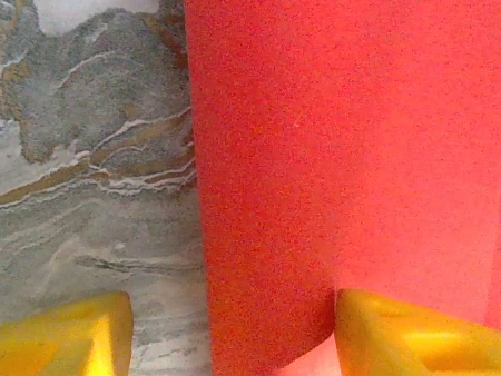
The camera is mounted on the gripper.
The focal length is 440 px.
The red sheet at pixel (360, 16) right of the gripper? Yes.
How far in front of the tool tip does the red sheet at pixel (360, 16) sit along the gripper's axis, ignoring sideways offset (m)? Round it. About 0.03 m.
